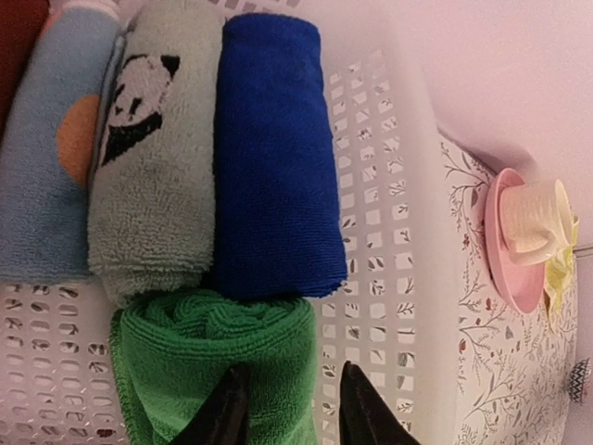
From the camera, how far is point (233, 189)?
0.395 ft

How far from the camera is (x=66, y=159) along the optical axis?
100mm

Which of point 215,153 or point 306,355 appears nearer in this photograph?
point 306,355

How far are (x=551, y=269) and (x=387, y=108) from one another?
557 mm

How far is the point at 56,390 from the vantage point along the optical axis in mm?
114

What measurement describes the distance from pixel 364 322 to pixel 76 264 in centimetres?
12.0

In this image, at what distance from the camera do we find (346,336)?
5.28 inches

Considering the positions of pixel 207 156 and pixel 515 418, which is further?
pixel 515 418

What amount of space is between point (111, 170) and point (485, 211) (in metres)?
0.369

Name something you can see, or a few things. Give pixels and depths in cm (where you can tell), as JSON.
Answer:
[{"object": "deep blue roll", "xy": [273, 149], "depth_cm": 12.7}, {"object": "bright green towel", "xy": [218, 372]}, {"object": "pale blue roll", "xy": [51, 149], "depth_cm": 9.5}, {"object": "grey-green panda roll", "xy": [153, 158], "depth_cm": 10.3}]

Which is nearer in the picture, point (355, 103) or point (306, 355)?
point (306, 355)

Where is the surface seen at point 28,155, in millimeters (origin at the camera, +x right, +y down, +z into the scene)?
(-100, -24, 89)

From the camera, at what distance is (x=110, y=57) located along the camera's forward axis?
0.114 m

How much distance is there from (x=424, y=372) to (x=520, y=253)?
0.988 ft

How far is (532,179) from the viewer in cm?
40.8

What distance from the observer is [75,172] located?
10.3cm

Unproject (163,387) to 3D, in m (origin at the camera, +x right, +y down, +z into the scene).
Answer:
(-0.045, 0.058, 0.091)

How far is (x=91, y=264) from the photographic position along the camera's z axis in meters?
0.098
